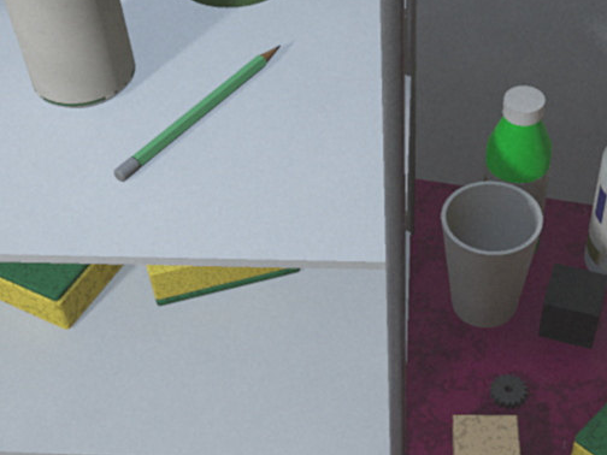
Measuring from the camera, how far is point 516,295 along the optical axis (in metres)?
0.847

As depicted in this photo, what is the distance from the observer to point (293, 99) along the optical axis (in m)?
0.540

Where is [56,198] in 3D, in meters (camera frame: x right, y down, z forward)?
(-0.114, -0.014, 0.505)

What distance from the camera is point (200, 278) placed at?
0.669 meters

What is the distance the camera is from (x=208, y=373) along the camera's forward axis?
643 mm

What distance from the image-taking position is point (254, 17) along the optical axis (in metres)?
0.587

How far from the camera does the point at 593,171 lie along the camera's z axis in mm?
1182

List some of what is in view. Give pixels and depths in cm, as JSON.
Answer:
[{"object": "gear", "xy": [505, 386], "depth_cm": 82.4}, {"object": "pencil", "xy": [193, 116], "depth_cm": 52.7}, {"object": "cup", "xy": [489, 229], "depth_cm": 86.5}]

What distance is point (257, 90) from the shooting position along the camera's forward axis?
546mm

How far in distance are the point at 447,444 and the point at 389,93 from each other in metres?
0.468

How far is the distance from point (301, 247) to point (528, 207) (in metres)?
0.393

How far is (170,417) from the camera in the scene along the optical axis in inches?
24.60

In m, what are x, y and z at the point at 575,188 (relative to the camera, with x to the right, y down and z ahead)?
(0.301, -0.043, 1.208)
